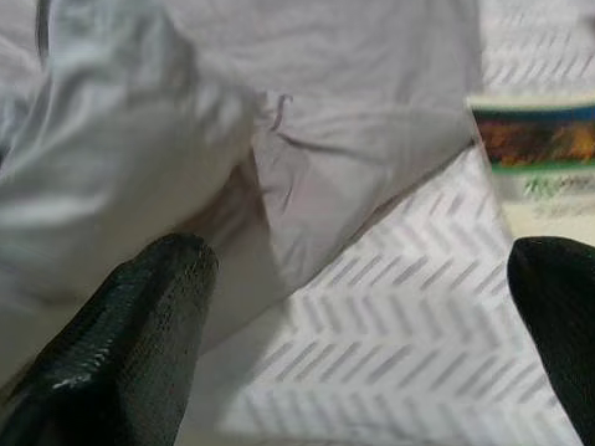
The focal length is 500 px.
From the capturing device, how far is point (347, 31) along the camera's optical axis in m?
0.621

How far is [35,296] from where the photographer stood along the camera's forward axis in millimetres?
236

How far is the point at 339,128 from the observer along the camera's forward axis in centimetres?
45.5

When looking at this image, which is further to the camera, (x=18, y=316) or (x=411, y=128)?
(x=411, y=128)

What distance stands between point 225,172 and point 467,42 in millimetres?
392

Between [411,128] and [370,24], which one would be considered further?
[370,24]

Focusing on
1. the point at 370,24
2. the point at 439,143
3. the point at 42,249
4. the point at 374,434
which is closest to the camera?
the point at 42,249

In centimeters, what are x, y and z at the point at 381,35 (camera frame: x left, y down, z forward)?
(-10.1, -22.3, 59.3)

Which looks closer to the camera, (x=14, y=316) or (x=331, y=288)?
(x=14, y=316)

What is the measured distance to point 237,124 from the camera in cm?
27.7

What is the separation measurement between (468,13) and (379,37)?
121 mm

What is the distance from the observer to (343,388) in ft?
1.079

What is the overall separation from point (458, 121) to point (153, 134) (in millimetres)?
306

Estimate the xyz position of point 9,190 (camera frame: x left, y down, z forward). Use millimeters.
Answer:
(122, -14, 222)

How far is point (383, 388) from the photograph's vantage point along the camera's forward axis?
12.72 inches

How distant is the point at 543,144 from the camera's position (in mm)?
425

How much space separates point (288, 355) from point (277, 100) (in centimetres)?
29.0

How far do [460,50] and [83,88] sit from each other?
1.431 ft

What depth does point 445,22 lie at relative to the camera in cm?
58.4

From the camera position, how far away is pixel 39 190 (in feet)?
0.736

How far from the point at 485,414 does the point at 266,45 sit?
50.1 centimetres

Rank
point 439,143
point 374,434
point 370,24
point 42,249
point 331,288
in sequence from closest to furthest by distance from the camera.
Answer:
point 42,249, point 374,434, point 331,288, point 439,143, point 370,24

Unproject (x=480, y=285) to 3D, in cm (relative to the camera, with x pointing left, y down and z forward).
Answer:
(-13.0, 4.4, 35.0)
